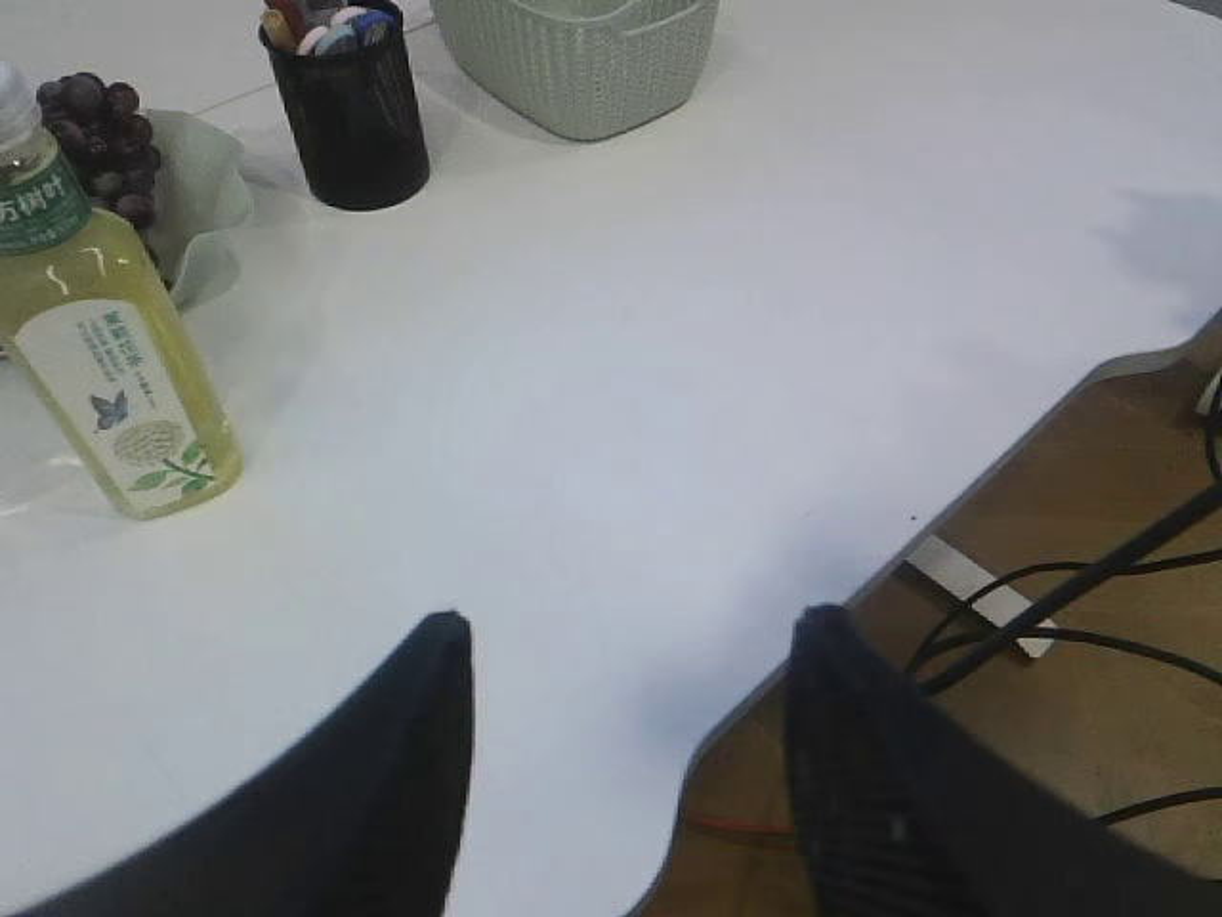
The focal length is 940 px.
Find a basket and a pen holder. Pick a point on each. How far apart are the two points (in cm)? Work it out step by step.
Basket: pixel (592, 67), depth ~ 60.4 cm
Pen holder: pixel (350, 104), depth ~ 55.0 cm
Offset across the image ~ 14.6 cm
Depth offset = 60.4 - 55.0 = 5.4 cm
Distance = sqrt(offset across the image**2 + depth offset**2) = sqrt(14.6**2 + 5.4**2) = 15.6 cm
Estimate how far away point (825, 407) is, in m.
0.483
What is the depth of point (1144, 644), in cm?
124.0
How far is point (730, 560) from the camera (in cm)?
42.3
